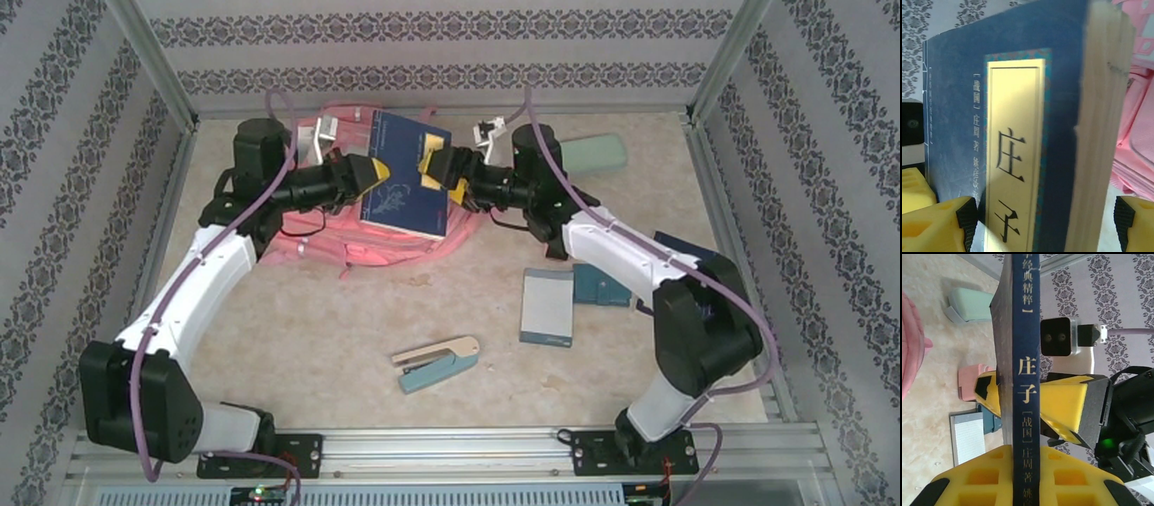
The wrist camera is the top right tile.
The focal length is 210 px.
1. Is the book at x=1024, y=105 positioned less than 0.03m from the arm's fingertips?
No
